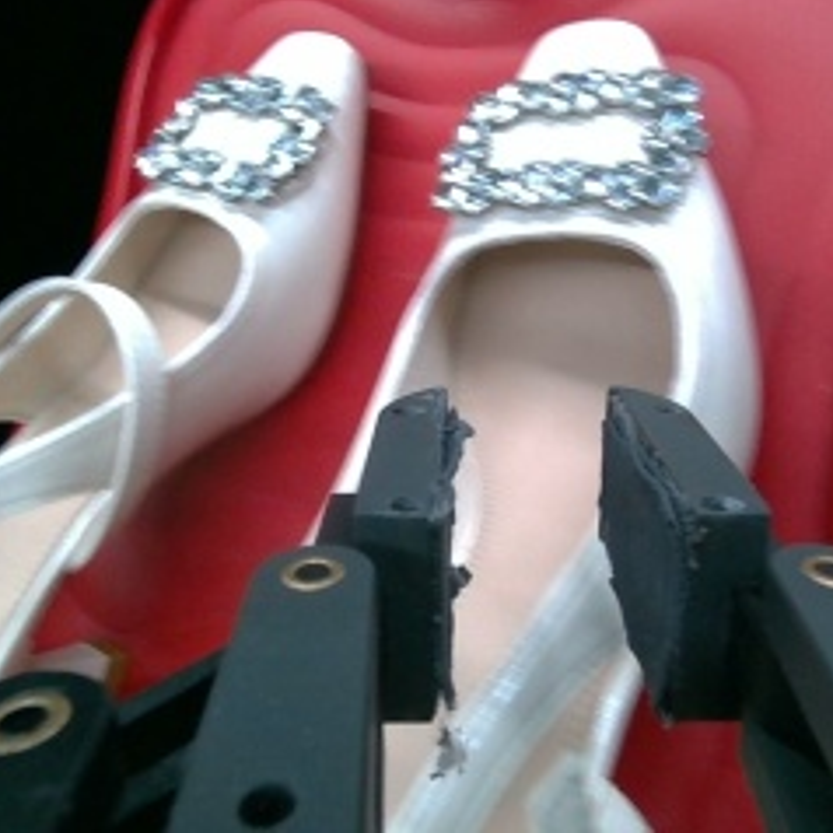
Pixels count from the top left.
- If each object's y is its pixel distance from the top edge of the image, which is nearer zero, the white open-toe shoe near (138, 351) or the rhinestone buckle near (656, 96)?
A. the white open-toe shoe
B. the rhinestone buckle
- B
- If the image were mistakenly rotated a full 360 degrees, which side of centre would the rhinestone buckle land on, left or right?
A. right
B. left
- A
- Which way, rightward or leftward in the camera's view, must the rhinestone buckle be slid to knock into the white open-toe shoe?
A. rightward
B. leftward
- B
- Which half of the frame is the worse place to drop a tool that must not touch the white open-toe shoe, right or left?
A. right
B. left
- B
